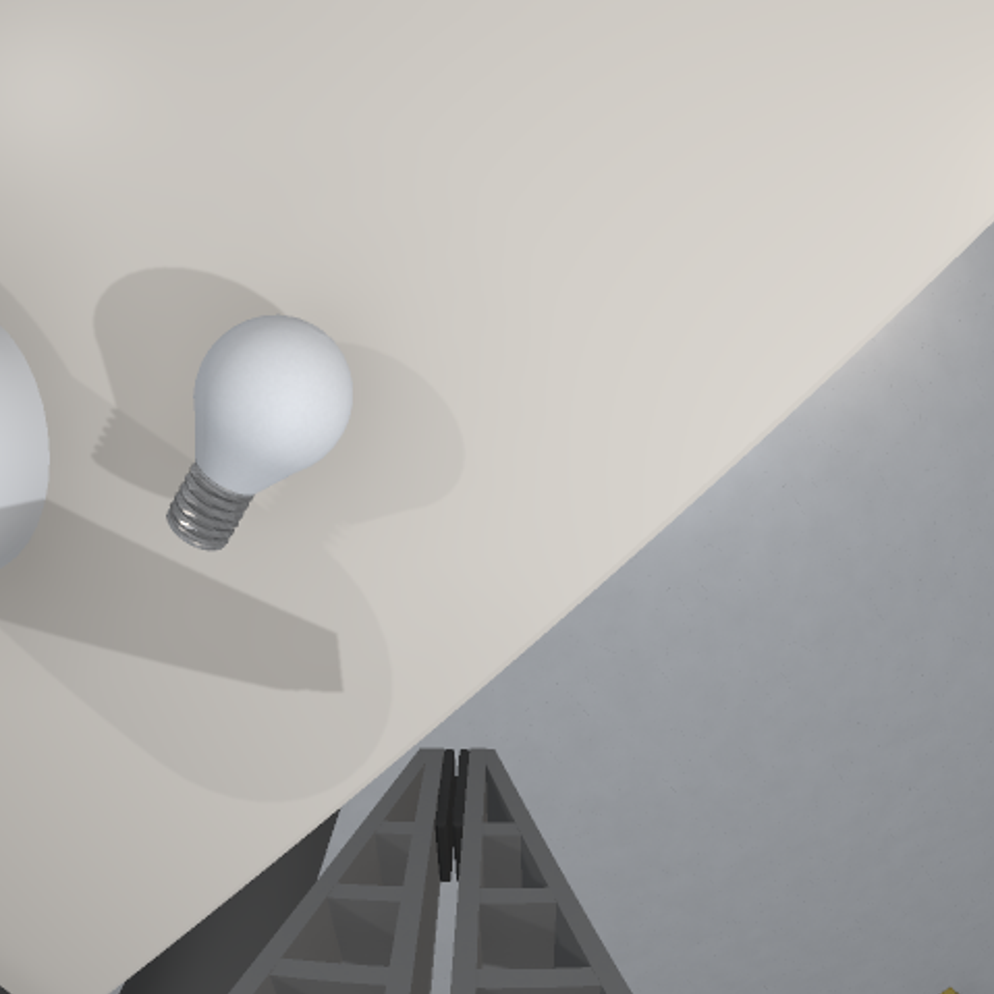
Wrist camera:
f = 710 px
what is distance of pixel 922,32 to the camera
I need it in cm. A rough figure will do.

11cm

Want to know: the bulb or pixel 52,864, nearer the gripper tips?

the bulb

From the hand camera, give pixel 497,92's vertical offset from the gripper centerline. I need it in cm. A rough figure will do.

up: 13cm

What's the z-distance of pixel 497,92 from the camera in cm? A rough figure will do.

11cm

